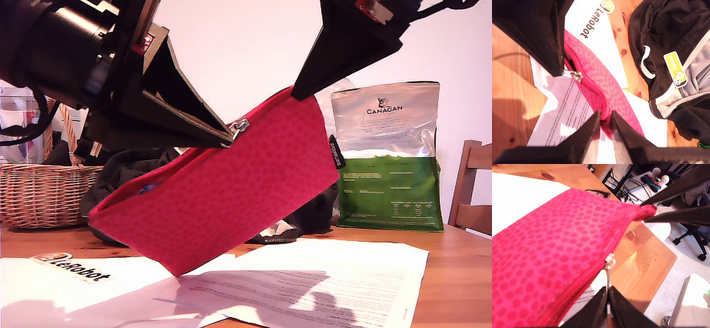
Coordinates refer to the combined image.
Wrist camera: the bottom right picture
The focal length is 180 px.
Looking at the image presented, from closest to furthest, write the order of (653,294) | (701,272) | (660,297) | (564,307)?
(564,307) → (653,294) → (660,297) → (701,272)

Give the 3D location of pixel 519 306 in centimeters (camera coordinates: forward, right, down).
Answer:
(10.6, -4.8, 3.6)

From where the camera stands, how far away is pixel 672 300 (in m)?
1.787

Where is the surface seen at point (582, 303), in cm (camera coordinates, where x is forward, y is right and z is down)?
(26.8, -2.8, 8.6)

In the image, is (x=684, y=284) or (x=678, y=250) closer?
(x=684, y=284)

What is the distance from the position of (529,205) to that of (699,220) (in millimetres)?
291

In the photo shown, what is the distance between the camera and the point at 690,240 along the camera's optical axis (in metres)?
2.863

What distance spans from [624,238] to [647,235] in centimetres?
8.8

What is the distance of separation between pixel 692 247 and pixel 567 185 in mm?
2726

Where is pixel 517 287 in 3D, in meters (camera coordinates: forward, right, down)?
(0.114, -0.053, 0.026)

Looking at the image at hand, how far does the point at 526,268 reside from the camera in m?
0.122

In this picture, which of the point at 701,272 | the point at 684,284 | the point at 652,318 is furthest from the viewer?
the point at 701,272

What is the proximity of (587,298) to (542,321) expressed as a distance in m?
0.180

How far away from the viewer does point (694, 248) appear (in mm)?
2739

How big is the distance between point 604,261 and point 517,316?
0.061 metres

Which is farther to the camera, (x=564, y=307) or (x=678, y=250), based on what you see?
(x=678, y=250)

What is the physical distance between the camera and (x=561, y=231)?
14.0 cm

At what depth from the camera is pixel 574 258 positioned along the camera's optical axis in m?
0.119

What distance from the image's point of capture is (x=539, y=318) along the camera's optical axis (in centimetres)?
10.2

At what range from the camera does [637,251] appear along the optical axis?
16.39 inches

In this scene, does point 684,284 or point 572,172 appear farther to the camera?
point 572,172

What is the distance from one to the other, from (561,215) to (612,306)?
96 mm

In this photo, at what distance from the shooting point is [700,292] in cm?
40.7
